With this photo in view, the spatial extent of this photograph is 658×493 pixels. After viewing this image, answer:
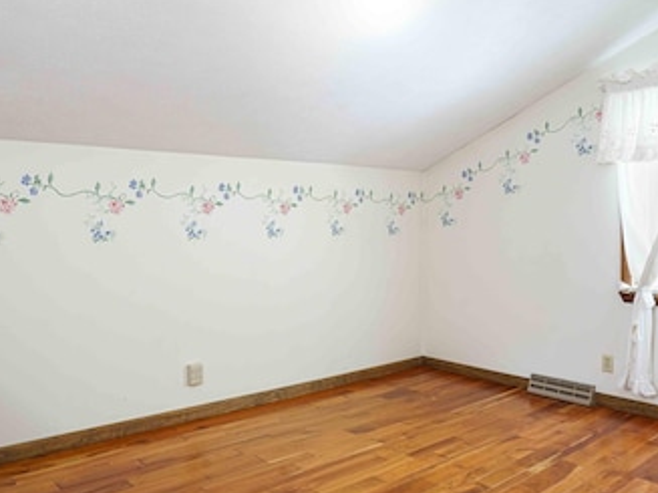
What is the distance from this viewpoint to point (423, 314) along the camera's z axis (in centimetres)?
467

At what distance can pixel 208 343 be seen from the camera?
338 cm

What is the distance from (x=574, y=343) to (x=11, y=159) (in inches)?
132

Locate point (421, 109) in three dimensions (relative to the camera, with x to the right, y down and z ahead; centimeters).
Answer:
(54, -81, 357)

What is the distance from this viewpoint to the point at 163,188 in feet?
10.4

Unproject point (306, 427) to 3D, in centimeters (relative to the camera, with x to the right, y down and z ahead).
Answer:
(-13, 99, 322)

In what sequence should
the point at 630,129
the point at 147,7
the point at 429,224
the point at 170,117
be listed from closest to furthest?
1. the point at 147,7
2. the point at 170,117
3. the point at 630,129
4. the point at 429,224

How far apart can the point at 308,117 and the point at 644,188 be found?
1965 mm

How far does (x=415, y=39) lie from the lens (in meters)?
2.83

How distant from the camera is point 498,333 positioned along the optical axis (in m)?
4.18

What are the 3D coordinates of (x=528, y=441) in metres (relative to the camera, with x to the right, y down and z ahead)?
(1.01, 0.99, 3.04)

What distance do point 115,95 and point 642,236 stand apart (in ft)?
9.64

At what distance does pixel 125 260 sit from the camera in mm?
3037

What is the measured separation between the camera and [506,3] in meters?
2.76

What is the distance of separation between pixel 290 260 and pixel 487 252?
1.43 meters

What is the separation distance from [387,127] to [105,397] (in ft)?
7.31

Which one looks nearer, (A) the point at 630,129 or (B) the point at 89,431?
(B) the point at 89,431

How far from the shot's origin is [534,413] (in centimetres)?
349

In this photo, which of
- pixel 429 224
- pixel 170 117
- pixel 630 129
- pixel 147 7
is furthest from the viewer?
pixel 429 224

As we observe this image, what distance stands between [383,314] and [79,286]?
2.22 m

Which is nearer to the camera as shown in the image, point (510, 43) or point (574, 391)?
point (510, 43)

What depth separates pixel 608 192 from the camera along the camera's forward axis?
143 inches

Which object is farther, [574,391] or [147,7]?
[574,391]
